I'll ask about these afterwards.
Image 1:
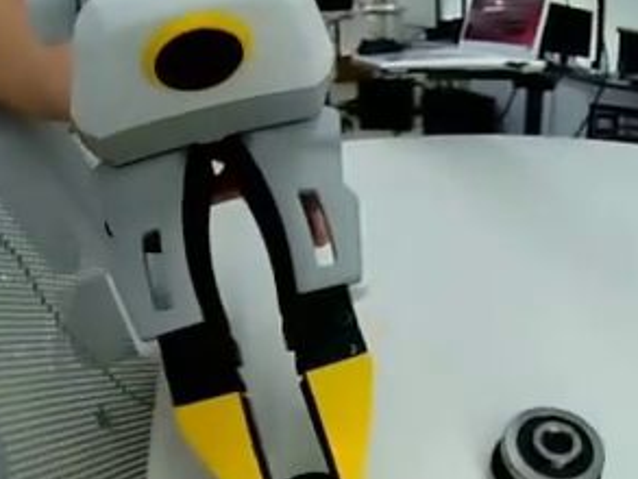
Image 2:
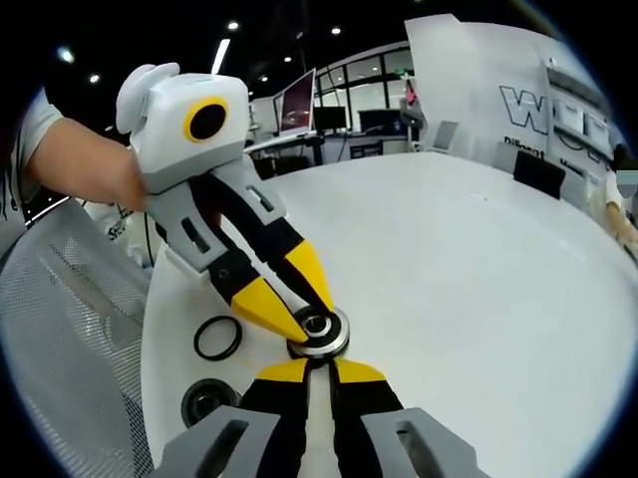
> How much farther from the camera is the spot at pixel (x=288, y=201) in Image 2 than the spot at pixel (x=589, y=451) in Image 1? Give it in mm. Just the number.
245
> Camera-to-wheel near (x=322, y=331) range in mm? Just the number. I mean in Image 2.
123
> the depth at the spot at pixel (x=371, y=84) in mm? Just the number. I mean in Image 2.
2765
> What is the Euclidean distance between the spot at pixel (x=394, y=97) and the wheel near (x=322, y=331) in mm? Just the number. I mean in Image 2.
3807
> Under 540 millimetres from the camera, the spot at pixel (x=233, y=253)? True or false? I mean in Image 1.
True
